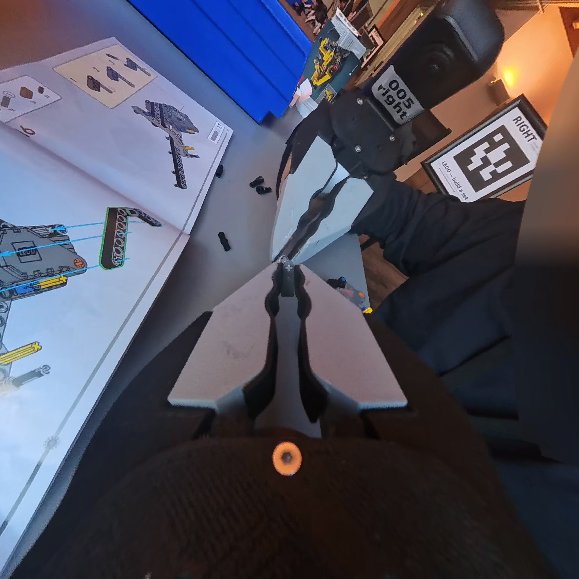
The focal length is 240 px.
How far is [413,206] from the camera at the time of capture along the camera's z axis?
39.8 cm

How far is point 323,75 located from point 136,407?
0.82 m

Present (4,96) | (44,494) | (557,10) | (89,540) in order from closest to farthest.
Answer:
(89,540), (44,494), (4,96), (557,10)

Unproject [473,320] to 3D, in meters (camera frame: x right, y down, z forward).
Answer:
(0.207, 0.035, 0.272)

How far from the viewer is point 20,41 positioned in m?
0.16

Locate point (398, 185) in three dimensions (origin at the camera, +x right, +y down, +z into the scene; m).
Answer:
(0.173, -0.165, 0.387)

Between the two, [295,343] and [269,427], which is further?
[295,343]

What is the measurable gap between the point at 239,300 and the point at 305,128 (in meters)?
0.15

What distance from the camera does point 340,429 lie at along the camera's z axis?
58 millimetres

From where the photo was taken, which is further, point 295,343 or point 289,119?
point 289,119

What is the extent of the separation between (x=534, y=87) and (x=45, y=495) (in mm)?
6355

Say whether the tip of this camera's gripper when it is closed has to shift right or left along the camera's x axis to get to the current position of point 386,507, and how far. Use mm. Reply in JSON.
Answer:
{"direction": "right", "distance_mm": 18}

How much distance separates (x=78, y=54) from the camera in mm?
192

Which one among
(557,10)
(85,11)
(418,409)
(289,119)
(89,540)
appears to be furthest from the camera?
(557,10)

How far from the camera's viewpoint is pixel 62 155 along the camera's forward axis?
0.14m

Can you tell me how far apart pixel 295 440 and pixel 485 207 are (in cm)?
43.8

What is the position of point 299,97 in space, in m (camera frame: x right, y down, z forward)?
(0.022, -0.435, 0.549)

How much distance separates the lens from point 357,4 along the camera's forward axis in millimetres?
2914

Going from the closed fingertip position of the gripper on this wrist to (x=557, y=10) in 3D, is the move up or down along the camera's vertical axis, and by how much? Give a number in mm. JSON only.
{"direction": "up", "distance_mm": 3896}

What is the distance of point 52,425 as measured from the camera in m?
0.09

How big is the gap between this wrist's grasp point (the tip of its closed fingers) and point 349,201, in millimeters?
82

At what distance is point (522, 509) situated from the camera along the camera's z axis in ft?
0.60

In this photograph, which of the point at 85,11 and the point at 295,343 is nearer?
the point at 295,343

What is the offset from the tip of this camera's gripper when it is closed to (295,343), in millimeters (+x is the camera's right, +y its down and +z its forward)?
(6, 59, 46)

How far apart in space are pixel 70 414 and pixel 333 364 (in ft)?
0.31

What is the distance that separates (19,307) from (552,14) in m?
6.48

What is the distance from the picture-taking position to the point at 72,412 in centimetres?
8.7
